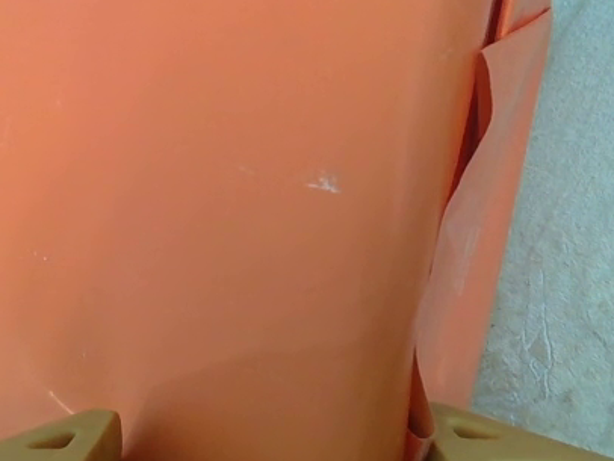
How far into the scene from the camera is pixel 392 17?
0.264 ft

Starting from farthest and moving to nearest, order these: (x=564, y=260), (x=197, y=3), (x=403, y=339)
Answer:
(x=564, y=260), (x=197, y=3), (x=403, y=339)

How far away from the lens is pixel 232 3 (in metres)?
0.093

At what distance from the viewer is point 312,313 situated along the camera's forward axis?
79 millimetres

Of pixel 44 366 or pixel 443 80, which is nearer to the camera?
pixel 443 80

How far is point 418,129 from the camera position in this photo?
0.078m

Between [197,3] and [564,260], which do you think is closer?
[197,3]

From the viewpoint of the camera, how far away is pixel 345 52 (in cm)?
8.2

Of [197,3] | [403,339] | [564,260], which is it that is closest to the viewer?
[403,339]

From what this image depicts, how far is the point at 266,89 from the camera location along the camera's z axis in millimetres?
87

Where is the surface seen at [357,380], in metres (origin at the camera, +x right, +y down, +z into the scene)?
(0.006, 0.019, 0.076)

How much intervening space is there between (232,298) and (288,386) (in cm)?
1.5

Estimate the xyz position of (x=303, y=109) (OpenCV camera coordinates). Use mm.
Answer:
(-1, -17, 84)

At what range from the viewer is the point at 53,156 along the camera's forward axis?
10.8 centimetres

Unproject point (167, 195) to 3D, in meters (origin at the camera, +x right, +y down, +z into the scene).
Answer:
(-0.023, -0.006, 0.094)

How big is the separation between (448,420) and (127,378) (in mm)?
49

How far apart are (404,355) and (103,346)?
5.0 cm

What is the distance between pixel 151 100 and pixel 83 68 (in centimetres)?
2.0

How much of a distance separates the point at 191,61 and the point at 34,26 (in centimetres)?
4.4

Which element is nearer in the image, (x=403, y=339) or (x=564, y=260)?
(x=403, y=339)

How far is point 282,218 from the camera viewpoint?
0.273 ft

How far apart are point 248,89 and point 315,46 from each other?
0.012m

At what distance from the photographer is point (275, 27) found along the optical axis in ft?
0.289
